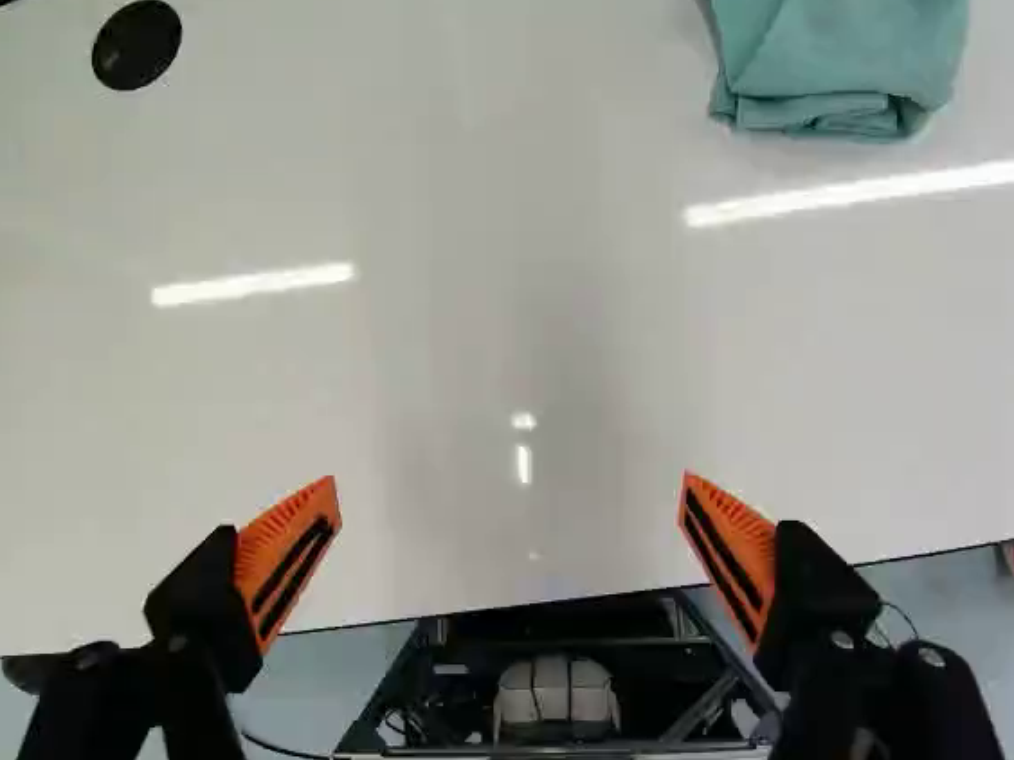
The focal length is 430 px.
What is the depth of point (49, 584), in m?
0.328
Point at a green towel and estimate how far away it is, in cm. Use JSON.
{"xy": [838, 35], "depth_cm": 26.1}
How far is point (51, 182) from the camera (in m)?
0.361
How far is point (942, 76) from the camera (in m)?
0.257
